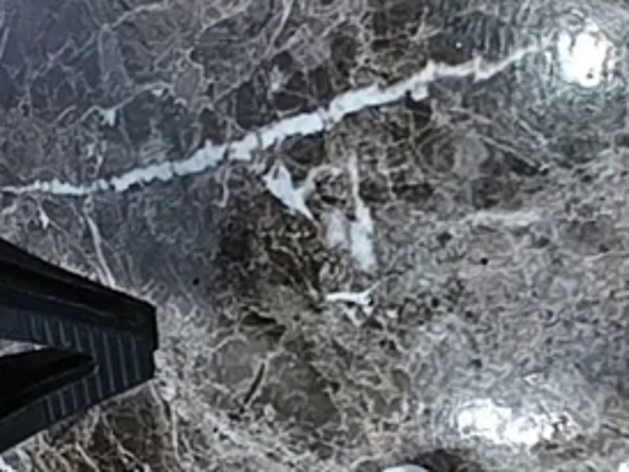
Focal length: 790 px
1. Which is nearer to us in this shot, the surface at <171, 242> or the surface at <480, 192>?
the surface at <480, 192>
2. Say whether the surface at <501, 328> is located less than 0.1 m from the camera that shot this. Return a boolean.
false
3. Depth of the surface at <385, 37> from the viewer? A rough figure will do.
0.18 m
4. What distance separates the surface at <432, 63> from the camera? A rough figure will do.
0.17 m
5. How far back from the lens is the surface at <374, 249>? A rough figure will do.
0.19 m
